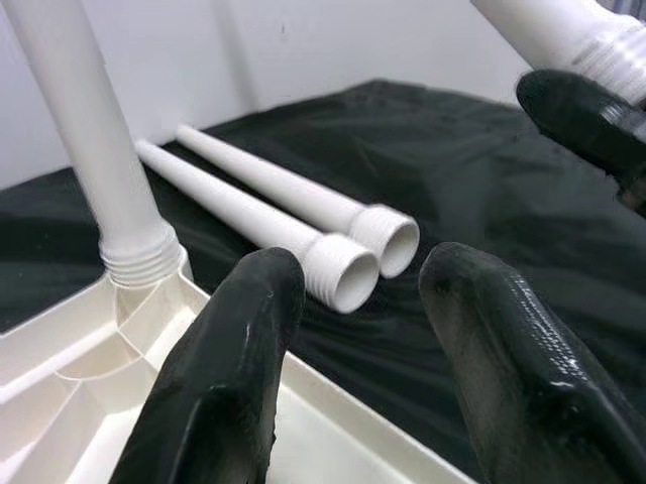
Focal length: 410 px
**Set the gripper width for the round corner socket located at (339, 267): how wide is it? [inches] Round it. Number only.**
2

